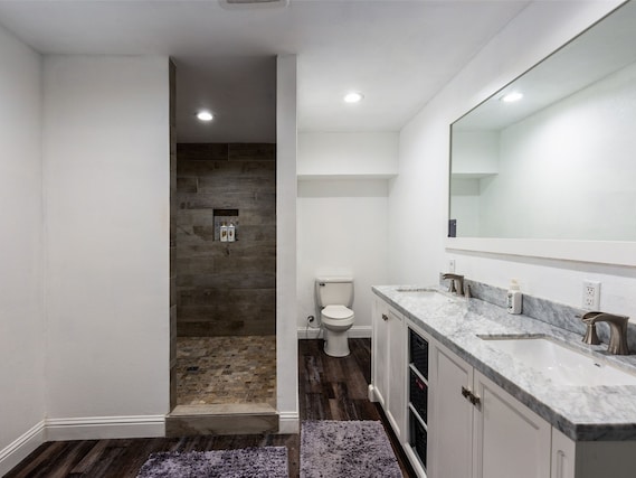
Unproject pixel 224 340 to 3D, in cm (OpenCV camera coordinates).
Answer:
(-116, 124, 368)

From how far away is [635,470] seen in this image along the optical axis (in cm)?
76

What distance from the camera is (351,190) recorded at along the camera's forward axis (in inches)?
149

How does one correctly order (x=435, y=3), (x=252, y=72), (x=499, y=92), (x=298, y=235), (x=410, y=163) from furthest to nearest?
(x=298, y=235)
(x=410, y=163)
(x=252, y=72)
(x=499, y=92)
(x=435, y=3)

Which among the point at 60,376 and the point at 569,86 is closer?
the point at 569,86

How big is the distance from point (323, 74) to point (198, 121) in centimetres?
152

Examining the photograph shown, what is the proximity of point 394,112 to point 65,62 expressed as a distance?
256cm

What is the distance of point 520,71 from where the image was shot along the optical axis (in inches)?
64.6

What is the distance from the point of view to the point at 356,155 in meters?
3.48

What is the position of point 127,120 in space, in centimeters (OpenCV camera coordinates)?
(-122, -76, 189)

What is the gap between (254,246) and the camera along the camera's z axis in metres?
3.86

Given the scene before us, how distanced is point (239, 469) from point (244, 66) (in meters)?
2.49

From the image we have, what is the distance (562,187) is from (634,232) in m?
0.37

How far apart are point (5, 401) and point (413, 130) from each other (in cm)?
360

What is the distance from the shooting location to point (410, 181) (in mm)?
3129

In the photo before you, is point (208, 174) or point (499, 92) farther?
point (208, 174)

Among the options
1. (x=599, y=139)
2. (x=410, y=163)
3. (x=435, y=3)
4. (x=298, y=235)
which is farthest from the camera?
(x=298, y=235)

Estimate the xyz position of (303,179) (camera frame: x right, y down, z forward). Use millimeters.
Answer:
(-186, -713, 3675)

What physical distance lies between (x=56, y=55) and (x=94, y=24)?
1.67 ft

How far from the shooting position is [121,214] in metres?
1.89

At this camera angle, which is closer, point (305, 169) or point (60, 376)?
point (60, 376)

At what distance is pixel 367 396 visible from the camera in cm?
243

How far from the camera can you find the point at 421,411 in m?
1.60
